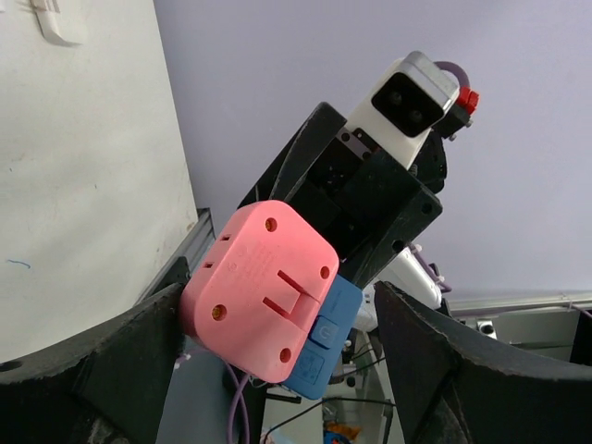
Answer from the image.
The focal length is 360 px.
the pink adapter at pixel (253, 298) grasp width: 0.05m
range to the pink adapter at pixel (253, 298): 0.14m
